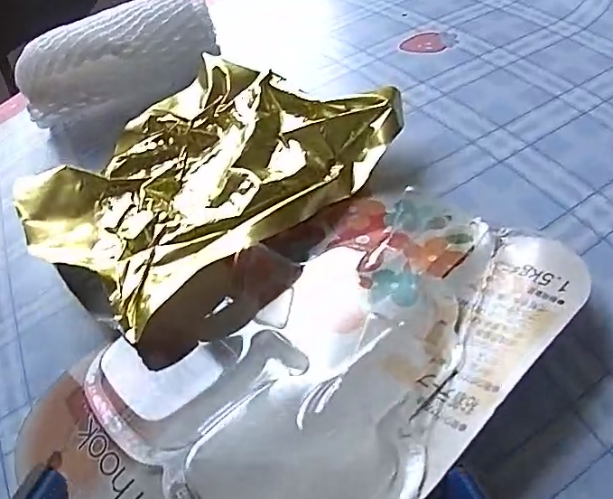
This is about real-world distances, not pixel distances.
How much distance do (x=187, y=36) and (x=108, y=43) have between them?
0.04 meters

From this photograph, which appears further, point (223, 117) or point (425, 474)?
point (223, 117)

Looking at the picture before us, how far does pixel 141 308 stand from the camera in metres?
0.15

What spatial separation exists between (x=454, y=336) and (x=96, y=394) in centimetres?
10.2

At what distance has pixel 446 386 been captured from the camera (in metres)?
0.13

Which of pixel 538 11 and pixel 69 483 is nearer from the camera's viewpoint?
pixel 69 483

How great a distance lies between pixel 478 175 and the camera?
7.64 inches

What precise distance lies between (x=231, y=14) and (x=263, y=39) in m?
0.06

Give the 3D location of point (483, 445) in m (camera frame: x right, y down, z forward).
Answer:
(0.045, 0.047, 0.127)

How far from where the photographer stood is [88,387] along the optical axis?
6.01 inches

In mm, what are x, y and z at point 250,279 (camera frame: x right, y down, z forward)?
(-17, 9, 168)

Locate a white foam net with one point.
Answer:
(111, 53)

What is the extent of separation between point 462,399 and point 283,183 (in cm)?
9.9

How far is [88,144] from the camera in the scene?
28.5cm

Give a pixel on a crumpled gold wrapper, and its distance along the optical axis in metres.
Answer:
(201, 191), 0.201 metres

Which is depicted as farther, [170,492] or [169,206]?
[169,206]

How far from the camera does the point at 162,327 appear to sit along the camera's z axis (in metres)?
0.15

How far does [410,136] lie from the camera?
21.9cm

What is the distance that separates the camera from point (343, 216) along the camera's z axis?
190 mm
